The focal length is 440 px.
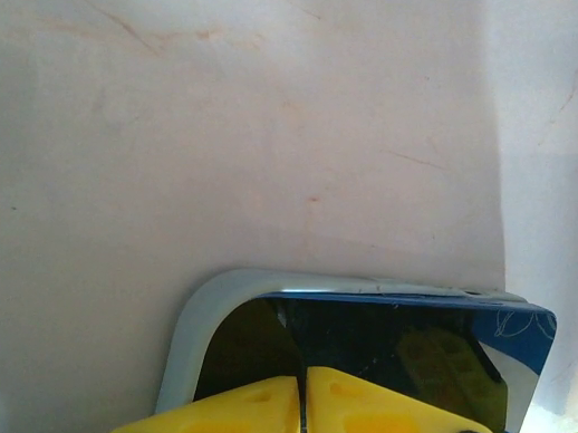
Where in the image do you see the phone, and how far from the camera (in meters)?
(375, 344), 0.119 meters

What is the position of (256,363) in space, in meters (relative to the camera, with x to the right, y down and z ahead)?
(-0.007, 0.030, 0.090)

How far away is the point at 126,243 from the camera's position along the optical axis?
76 mm

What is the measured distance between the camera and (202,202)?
0.276 feet

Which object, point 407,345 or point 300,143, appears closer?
point 300,143

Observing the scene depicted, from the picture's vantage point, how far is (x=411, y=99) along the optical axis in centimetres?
11.7

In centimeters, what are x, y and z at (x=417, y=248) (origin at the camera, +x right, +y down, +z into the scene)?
(3.9, 1.0, 13.1)

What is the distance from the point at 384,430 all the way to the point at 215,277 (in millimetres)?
42

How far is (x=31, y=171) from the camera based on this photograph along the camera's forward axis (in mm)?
65

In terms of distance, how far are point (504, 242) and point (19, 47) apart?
0.536 feet

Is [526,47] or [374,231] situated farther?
[526,47]

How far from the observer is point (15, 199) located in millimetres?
65

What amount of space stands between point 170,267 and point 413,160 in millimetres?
74

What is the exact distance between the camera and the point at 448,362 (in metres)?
0.139

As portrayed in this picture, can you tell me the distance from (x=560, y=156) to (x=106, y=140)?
184 millimetres

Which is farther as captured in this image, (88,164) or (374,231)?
(374,231)

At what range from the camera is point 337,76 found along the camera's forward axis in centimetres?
9.9

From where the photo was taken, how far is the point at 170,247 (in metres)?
0.081
